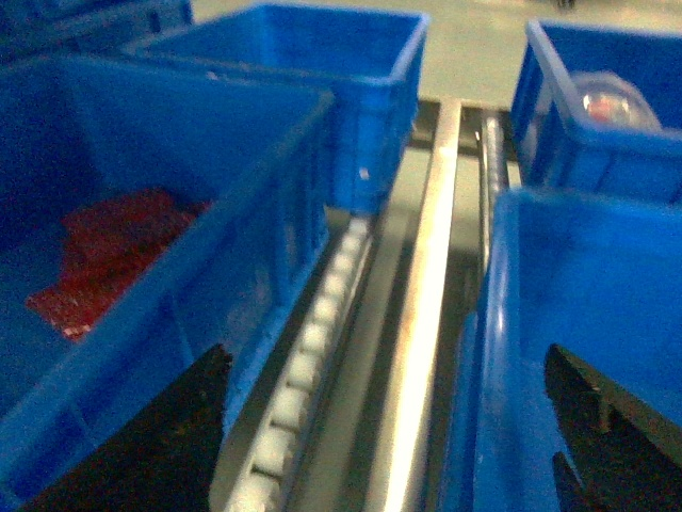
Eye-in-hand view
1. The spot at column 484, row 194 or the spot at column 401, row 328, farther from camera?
spot at column 484, row 194
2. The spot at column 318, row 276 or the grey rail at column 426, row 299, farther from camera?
spot at column 318, row 276
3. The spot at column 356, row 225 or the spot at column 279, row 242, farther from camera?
spot at column 356, row 225
